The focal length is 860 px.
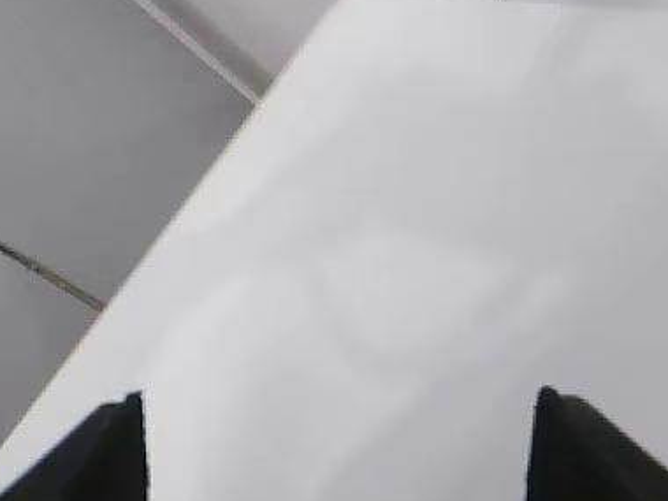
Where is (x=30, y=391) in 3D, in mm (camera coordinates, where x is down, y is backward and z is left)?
(179, -1101, 385)

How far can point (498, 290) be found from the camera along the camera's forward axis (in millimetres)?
438

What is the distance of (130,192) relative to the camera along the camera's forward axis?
1.16 metres

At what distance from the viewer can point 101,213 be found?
1136mm

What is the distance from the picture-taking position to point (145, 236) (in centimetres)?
117.8

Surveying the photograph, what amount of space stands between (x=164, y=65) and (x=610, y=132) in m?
0.84

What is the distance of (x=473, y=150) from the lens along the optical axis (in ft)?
1.68

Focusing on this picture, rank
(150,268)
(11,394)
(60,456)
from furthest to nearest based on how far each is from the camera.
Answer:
1. (11,394)
2. (150,268)
3. (60,456)

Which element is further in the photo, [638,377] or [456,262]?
[456,262]

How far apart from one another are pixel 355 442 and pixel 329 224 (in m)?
0.17

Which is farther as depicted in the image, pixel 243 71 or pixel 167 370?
pixel 243 71

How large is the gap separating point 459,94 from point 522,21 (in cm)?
5.8

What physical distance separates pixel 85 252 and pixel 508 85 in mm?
752

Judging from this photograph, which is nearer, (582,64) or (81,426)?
(81,426)

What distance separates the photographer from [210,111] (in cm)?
122.1

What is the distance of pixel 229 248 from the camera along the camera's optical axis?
646 mm

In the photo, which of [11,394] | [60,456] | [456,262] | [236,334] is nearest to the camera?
[60,456]

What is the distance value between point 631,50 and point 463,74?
0.401 feet

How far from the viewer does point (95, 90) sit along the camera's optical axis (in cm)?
111.4

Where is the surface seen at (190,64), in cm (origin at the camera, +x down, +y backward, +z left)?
(-25.5, -119.1, 19.6)

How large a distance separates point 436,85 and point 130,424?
491 millimetres

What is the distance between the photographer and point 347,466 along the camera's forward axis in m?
0.44

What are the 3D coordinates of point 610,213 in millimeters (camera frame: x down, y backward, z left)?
(-18, -415, -133)
